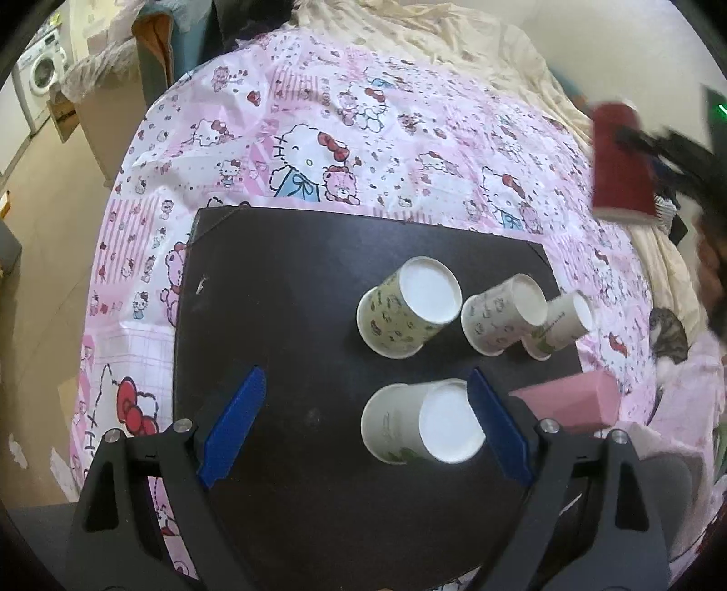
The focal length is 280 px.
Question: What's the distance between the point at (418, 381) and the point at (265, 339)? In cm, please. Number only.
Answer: 13.9

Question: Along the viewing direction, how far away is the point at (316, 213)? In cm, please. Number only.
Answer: 28.6

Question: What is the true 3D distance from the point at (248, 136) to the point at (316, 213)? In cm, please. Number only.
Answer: 15.0

